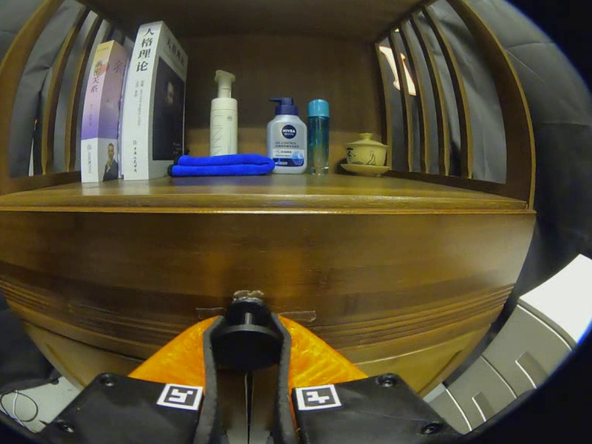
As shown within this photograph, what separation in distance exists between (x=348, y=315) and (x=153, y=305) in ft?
0.450

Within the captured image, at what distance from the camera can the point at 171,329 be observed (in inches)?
5.86

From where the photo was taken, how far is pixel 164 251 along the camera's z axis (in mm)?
141

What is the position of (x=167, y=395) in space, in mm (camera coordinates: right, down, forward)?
(-40, 69, 58)

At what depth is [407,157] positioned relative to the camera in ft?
1.395

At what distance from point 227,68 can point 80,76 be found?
0.991ft

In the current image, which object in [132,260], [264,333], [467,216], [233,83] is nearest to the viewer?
[264,333]

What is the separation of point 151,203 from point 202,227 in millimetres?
39

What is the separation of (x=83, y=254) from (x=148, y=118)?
0.679 feet

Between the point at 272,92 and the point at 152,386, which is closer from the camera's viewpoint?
the point at 152,386

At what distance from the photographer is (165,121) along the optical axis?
0.992 ft

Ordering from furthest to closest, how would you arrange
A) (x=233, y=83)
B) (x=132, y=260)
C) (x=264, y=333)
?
(x=233, y=83), (x=132, y=260), (x=264, y=333)

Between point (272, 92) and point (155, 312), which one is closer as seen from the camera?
point (155, 312)

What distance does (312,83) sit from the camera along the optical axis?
46.1cm

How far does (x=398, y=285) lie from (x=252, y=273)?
0.104 metres

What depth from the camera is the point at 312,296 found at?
6.31 inches

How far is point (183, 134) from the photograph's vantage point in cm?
39.3

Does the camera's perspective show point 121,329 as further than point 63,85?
No

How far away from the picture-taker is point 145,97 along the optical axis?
0.765ft

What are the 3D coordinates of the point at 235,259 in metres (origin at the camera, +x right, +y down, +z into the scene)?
(-0.036, 0.026, 0.148)

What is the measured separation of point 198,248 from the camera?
0.144 metres

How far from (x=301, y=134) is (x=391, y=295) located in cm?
30.2

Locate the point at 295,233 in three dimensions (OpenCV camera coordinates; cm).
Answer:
(0.0, 0.8, 15.0)
